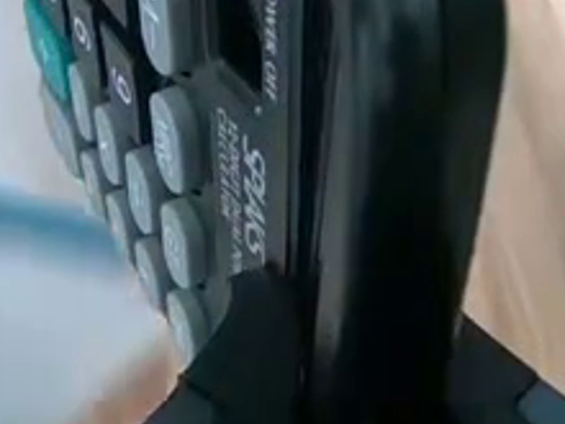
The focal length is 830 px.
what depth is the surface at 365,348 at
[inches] Maybe 2.7 inches.
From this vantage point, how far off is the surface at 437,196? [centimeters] The camera is 6.4 centimeters from the surface at 437,196.
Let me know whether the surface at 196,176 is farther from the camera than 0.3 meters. no
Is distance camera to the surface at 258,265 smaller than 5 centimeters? no
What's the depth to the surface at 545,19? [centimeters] About 30.6 centimeters.
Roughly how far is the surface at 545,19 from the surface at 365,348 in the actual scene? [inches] Close to 10.5 inches.
